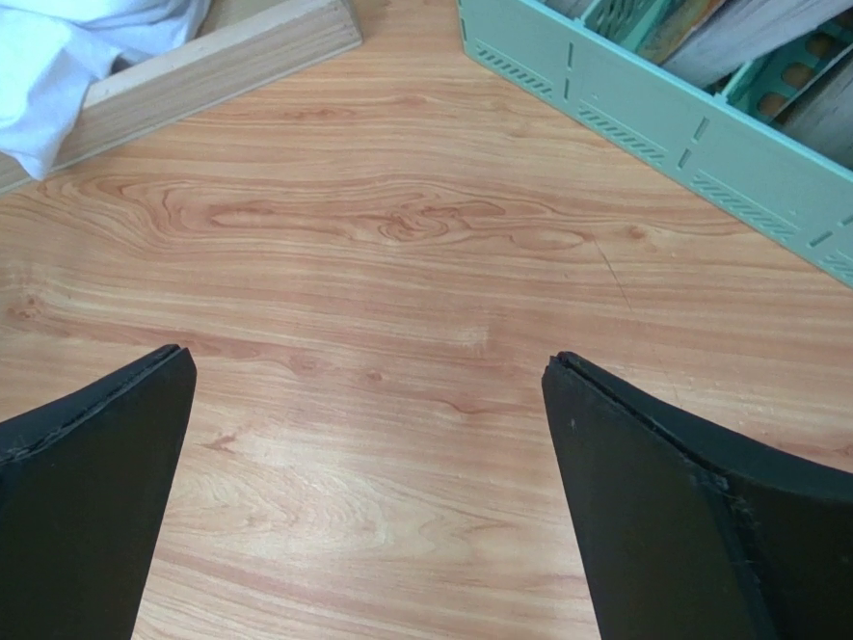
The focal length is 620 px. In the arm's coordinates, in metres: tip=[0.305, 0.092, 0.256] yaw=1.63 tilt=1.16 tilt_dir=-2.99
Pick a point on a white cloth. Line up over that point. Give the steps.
White cloth: at (60, 19)
Where the gripper would land: (459, 423)
Error right in the image ≈ -0.254 m
Error up in the image ≈ 0.273 m
Image right, in the arm's axes = (cos(yaw), sin(yaw)) = (cos(1.63), sin(1.63)) = (-0.059, 0.998)
Image up, in the arm's axes = (-sin(yaw), cos(yaw)) = (-0.998, -0.059)
Move = error right · image right + error up · image up = -0.254 · (-0.059, 0.998) + 0.273 · (-0.998, -0.059) = (-0.257, -0.270) m
New position = tip + move = (0.305, 0.092) + (-0.257, -0.270) = (0.048, -0.178) m
Length of the move = √((-0.257)² + (-0.270)²) = 0.373 m
Lined up before the move (within 0.02 m)? 0.373 ≥ 0.02, so no
